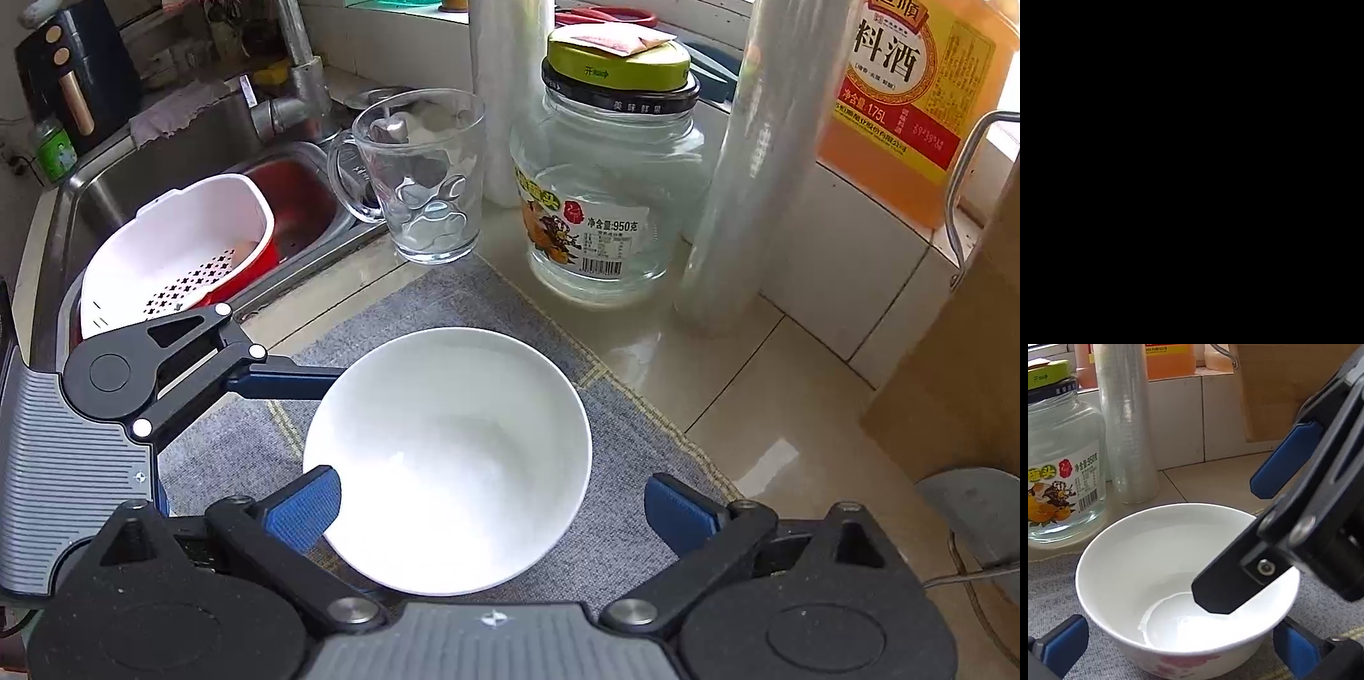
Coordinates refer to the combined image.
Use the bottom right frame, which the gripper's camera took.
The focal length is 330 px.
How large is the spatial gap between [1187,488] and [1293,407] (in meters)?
0.14

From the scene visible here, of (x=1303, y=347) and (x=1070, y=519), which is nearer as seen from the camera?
(x=1070, y=519)

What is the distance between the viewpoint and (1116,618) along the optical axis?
6.49 inches

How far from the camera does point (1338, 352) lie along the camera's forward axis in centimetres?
32.8

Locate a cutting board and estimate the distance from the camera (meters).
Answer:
(1297, 344), 0.310 meters

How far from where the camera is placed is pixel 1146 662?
131mm

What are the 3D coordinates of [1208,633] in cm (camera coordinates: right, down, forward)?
(0.7, 6.8, 17.7)

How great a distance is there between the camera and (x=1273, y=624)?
0.13m

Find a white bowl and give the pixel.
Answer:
(1186, 581)

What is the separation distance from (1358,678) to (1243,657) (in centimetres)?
6.2

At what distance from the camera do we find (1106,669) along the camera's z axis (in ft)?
0.54

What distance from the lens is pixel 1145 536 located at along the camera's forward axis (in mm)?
199

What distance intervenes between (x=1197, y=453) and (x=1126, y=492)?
0.12 metres

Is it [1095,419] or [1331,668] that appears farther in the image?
[1095,419]

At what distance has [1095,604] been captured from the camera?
150mm

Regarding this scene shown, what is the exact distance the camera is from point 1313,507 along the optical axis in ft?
0.22

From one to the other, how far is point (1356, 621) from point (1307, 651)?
9.8 centimetres

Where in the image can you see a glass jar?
(1043, 473)

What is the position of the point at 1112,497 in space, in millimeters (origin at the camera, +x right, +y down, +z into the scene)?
(-85, -15, 332)

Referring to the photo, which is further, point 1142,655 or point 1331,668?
point 1142,655
